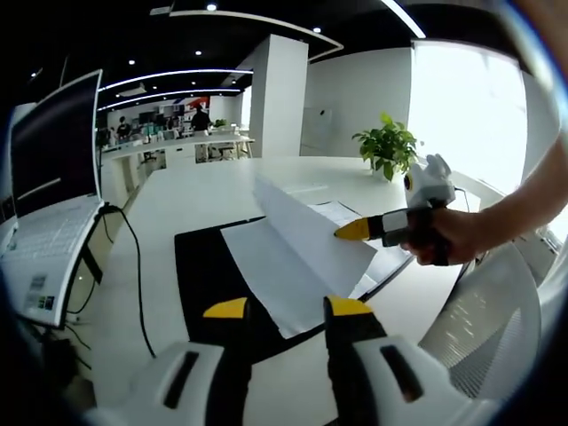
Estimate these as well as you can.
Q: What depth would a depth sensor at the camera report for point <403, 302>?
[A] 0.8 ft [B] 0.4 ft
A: [A]
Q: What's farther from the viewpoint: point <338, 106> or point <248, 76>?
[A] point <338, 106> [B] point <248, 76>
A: [B]
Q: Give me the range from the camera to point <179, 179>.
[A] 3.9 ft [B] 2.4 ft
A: [B]
